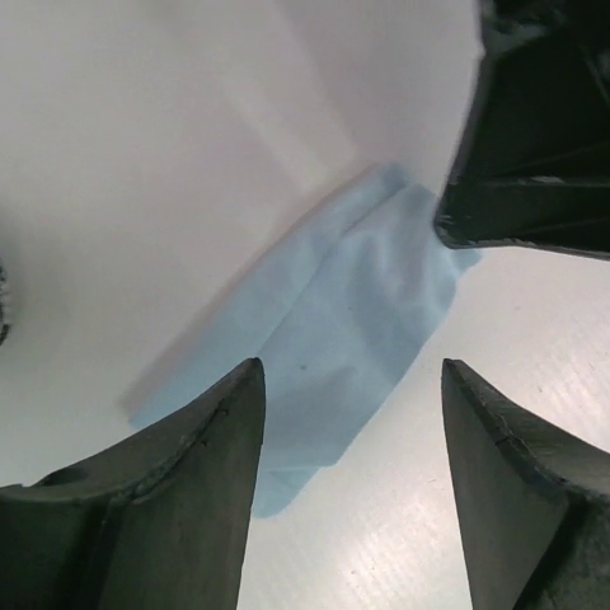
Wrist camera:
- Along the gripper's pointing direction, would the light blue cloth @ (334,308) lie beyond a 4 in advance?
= No
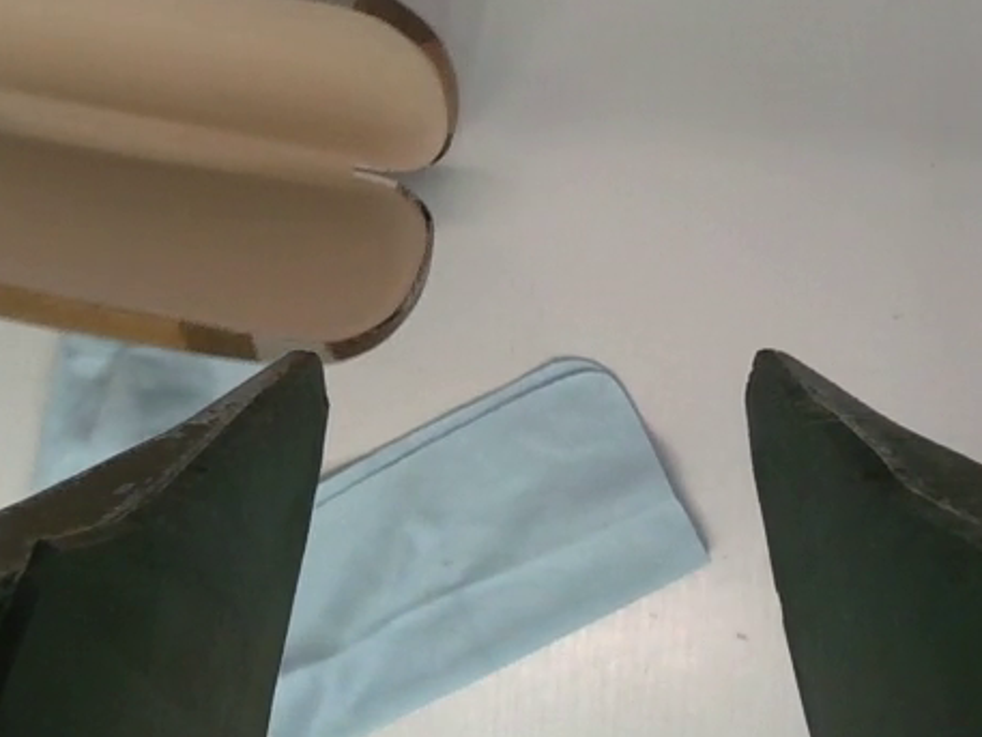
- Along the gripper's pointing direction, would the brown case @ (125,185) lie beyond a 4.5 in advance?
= No
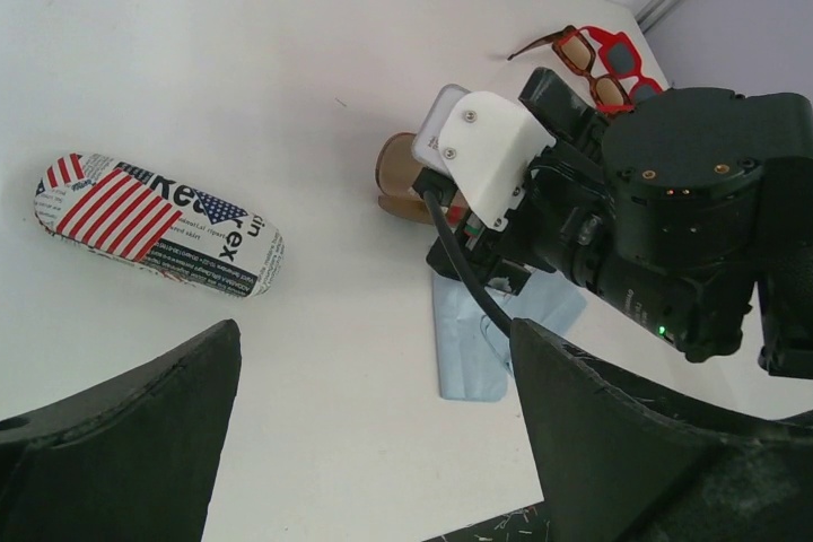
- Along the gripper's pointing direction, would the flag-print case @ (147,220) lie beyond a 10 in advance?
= No
